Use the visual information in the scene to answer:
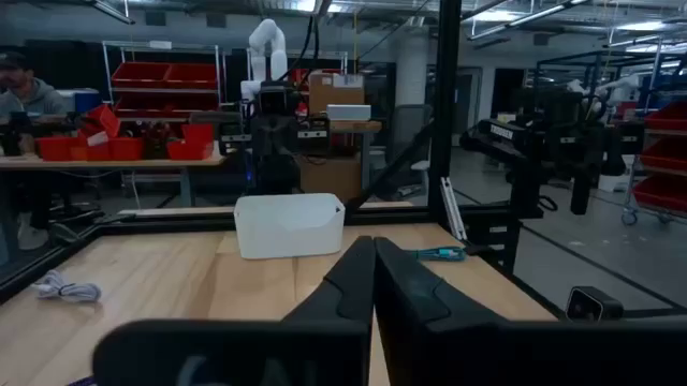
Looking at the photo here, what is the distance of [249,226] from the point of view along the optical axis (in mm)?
597

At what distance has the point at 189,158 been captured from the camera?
2.067m

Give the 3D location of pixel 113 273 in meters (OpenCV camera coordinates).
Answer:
(-0.373, 0.125, 0.552)

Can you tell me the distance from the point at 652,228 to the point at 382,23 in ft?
13.277

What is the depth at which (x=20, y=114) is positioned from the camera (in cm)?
212.2

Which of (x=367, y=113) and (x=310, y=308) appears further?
(x=367, y=113)

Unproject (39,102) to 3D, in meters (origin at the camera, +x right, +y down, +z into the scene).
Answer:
(-2.159, -0.662, 2.421)

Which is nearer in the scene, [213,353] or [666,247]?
[213,353]

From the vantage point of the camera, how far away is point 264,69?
2213mm

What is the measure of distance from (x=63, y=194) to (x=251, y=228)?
3.293 metres

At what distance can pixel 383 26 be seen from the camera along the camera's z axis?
16.162 ft

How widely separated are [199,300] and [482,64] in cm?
537.0

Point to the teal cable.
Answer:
[436,254]

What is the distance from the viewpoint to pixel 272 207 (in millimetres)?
700

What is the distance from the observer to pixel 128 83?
354.3 cm

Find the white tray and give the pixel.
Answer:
(287, 223)

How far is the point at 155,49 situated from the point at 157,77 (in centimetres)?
66.6

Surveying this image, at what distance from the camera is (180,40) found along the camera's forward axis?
4.550 meters

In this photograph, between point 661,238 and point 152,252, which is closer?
point 152,252
